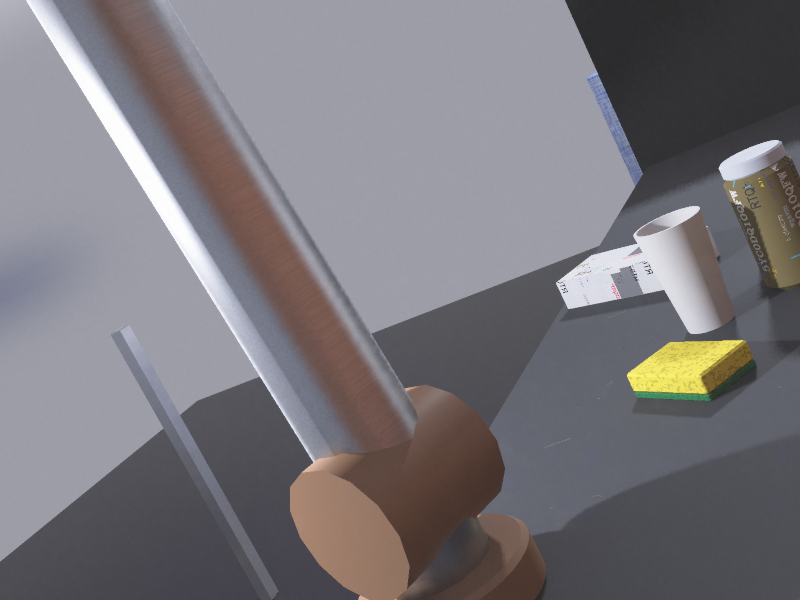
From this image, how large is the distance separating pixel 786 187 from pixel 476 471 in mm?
470

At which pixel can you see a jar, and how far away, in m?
(767,209), 0.937 m

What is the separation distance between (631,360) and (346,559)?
445mm

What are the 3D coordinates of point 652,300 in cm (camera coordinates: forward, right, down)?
(114.1, 29.0, 0.1)

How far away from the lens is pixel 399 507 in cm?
60.7

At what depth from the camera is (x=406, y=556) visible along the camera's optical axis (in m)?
0.604

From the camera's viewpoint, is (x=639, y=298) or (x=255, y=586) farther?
(x=255, y=586)

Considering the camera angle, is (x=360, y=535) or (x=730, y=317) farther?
(x=730, y=317)

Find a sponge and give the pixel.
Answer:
[692,370]

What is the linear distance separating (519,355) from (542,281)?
47.59 inches

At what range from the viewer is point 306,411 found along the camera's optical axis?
0.632 m

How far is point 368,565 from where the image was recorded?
63.5cm

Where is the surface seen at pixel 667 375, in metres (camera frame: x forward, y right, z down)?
(0.839, 0.226, 0.064)

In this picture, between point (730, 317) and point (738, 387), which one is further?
point (730, 317)

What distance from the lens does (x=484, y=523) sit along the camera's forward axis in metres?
0.710

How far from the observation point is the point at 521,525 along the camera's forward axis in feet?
2.238

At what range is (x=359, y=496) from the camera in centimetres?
60.6

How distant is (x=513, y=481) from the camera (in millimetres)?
848

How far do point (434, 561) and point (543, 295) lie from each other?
465.0 centimetres
